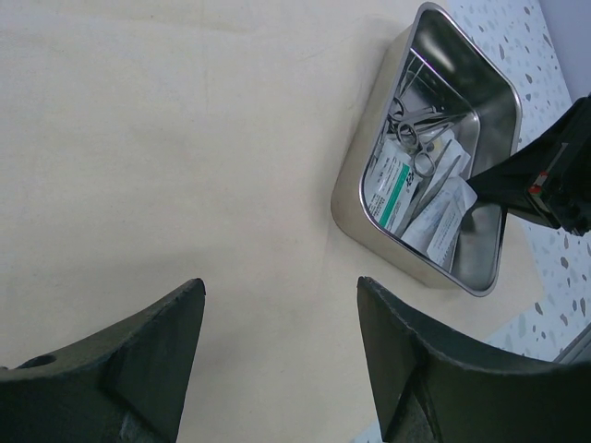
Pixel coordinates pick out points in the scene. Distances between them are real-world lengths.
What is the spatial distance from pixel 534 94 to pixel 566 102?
122 millimetres

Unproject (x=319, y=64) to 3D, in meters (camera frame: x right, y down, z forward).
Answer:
(0.016, -0.137, 0.305)

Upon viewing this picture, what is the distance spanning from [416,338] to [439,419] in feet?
0.065

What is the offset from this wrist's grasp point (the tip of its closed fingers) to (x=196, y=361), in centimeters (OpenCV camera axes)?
(-5.2, 5.3, 5.6)

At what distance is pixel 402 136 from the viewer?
0.335 m

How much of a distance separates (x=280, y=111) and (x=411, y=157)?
13.4 cm

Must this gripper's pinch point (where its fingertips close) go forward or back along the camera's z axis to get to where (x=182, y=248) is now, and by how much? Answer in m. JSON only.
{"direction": "forward", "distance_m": 0.064}

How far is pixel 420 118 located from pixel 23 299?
0.344 metres

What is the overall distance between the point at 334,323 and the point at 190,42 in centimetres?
22.0

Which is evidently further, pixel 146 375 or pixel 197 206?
pixel 197 206

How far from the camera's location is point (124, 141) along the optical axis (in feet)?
0.678

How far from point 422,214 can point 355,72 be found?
14.3cm

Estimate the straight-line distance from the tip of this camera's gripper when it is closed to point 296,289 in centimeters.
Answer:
10.2

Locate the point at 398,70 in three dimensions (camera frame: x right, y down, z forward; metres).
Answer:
(0.080, -0.127, 0.296)

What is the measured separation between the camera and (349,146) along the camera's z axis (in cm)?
30.2

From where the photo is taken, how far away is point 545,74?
0.586 meters

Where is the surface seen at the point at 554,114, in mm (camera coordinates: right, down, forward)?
(408, -177, 574)

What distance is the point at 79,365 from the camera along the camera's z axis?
0.221 ft

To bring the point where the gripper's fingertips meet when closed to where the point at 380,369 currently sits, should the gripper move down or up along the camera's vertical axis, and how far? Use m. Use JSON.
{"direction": "down", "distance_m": 0.020}

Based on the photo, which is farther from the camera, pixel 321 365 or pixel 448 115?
pixel 448 115

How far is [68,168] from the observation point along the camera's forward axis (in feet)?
0.620

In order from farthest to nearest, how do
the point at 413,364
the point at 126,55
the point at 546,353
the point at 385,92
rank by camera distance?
the point at 546,353 → the point at 385,92 → the point at 126,55 → the point at 413,364

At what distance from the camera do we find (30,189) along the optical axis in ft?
0.586

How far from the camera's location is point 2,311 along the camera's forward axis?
163 mm

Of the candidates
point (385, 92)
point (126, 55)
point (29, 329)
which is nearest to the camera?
point (29, 329)

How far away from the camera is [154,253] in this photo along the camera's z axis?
0.203 metres
